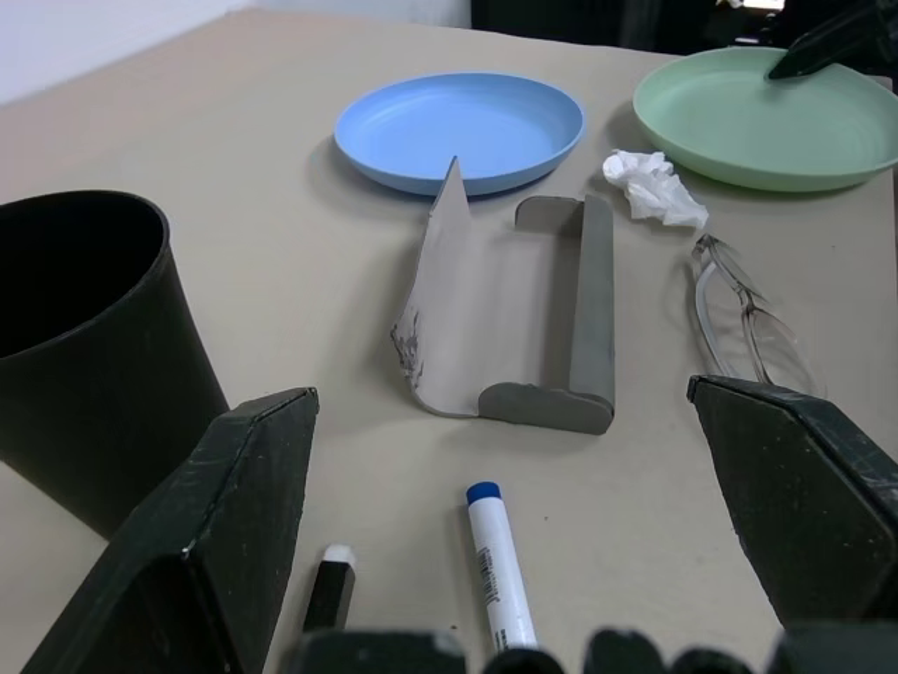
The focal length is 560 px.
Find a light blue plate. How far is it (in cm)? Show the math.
Position in the image: (510, 127)
Endpoints: (334, 134), (581, 134)
Apparent size = 581 - 334 = 247 px
Real size ≈ 18.3 cm
Depth = focal length · real size / apparent size = 560 · 18.3 / 247 = 41.5 cm
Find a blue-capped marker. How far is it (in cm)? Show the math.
Position in the image: (497, 560)
Endpoints: (480, 571), (517, 563)
Apparent size = √((517 - 480)² + (571 - 563)²) = 38 px
Real size ≈ 1.3 cm
Depth = focal length · real size / apparent size = 560 · 1.3 / 38 = 19.2 cm
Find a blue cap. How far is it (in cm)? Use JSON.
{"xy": [484, 490], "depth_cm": 21.5}
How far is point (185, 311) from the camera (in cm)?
16.9
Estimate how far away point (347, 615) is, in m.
0.20
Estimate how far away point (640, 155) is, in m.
0.39
